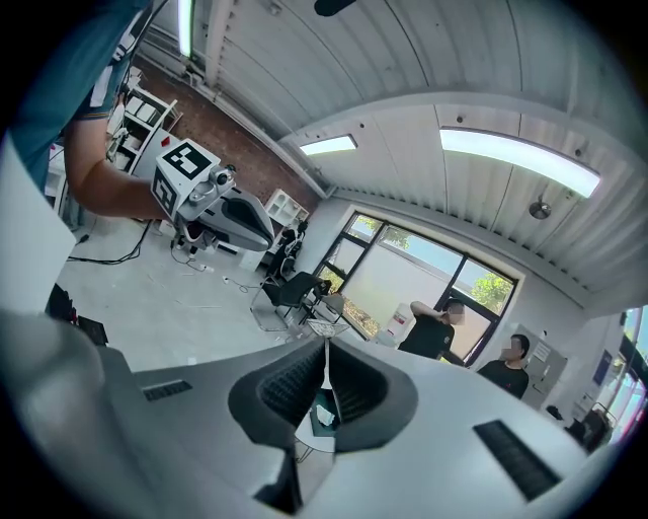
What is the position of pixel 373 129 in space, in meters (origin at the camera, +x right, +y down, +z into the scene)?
(0.632, -1.782, 1.648)

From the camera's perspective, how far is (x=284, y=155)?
314.2 cm

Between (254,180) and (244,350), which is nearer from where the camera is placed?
(244,350)

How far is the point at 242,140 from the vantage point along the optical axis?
268.8cm

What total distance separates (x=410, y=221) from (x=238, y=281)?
3.566 m

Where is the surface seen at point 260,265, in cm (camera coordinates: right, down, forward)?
(-184.0, 12.6, 407.6)

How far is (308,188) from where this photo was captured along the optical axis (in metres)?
4.198

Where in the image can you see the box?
[322,415]

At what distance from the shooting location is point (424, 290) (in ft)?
8.127

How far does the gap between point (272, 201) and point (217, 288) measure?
2411 mm

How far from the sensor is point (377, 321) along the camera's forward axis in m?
2.809

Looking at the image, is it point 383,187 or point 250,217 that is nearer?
point 250,217

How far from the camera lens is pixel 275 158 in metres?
3.341

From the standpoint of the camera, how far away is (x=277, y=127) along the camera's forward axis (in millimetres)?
2547

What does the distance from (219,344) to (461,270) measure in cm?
368.1

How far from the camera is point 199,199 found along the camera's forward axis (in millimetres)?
162

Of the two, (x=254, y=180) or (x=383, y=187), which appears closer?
(x=383, y=187)

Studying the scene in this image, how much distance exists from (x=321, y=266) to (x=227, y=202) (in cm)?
394.7
